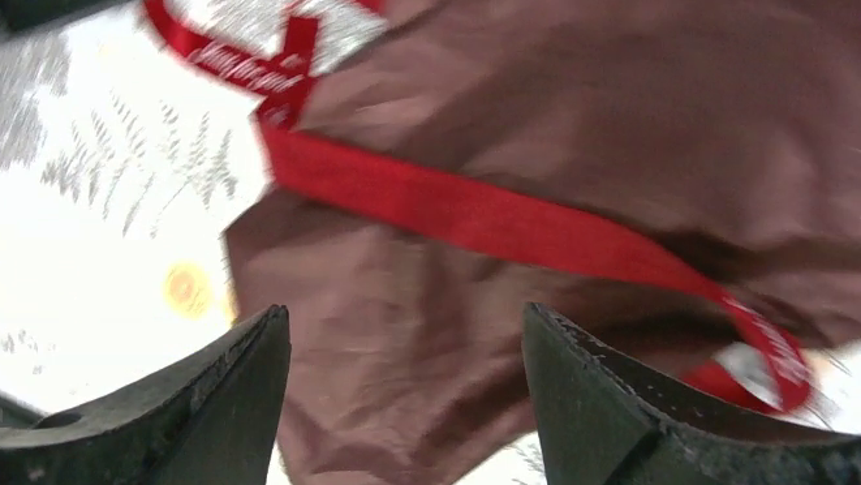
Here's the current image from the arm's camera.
- Estimate how much forward motion is left before the fingertips draw level with the red ribbon at pixel 493,220. Use millimetres.
- 62 millimetres more.
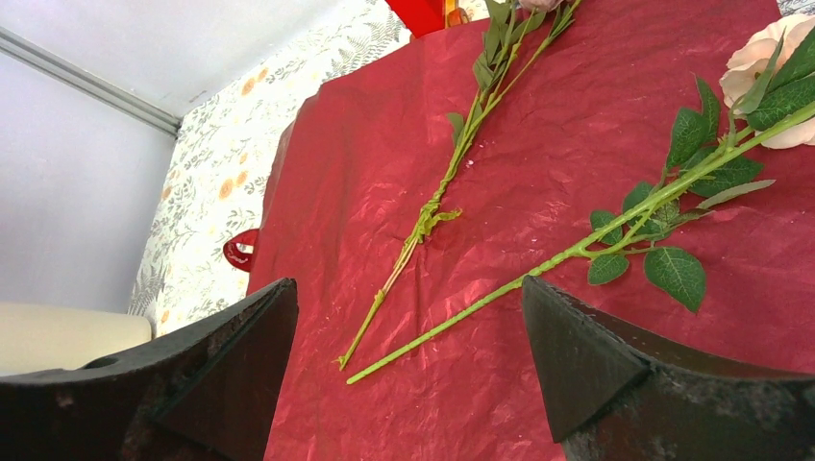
- Estimate how much forward motion is left before the fingertips draw level with the flower stem at pixel 728,153. Use millimetres.
- 98 millimetres more.
